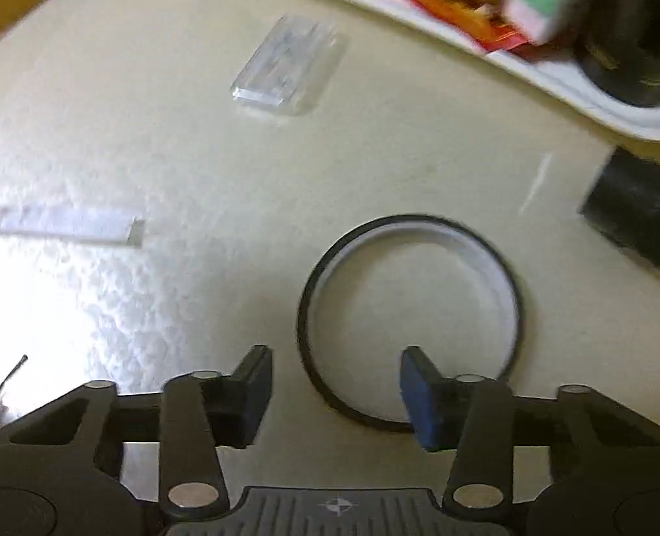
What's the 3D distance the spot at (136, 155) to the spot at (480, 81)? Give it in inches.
Looks like 7.3 inches.

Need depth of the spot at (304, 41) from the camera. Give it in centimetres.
The camera is 25.2 centimetres from the spot at (304, 41).

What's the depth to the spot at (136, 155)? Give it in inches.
Roughly 9.1 inches from the viewpoint.

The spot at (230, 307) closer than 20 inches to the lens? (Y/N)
Y

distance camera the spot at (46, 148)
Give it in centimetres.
The spot at (46, 148) sits about 23.6 centimetres away.

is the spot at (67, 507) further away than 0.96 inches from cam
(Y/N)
Y

